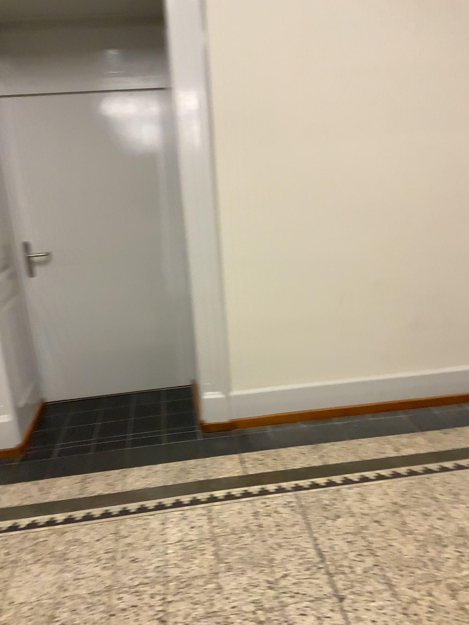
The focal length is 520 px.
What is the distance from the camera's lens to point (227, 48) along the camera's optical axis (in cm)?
255

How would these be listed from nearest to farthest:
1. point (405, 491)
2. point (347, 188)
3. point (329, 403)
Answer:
point (405, 491)
point (347, 188)
point (329, 403)

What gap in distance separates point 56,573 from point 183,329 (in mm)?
1563

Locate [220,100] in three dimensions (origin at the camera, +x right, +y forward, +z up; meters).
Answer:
(-0.07, 2.62, 1.04)

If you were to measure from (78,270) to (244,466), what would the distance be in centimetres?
167

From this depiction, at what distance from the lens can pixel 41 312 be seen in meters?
3.42

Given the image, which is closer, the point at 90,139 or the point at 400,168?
the point at 400,168

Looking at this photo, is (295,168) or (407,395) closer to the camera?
(295,168)

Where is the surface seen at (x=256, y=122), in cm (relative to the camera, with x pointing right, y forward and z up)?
(12, 267, 95)

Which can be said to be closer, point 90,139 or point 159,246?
point 90,139

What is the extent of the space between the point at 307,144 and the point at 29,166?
1691 millimetres

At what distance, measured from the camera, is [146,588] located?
1928 millimetres

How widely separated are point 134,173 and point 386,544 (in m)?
2.49

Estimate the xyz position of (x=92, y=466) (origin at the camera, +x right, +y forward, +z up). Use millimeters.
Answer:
(-742, 2729, -849)

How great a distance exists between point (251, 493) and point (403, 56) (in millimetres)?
2326

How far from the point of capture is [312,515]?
2.26m

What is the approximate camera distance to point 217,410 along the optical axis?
303 cm

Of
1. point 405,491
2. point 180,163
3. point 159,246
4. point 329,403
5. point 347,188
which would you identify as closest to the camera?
point 405,491

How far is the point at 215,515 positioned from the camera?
2303 mm

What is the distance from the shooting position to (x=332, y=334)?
3.04 metres

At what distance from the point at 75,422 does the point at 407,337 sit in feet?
6.90

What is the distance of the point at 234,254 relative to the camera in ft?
9.30

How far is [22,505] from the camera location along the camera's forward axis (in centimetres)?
245
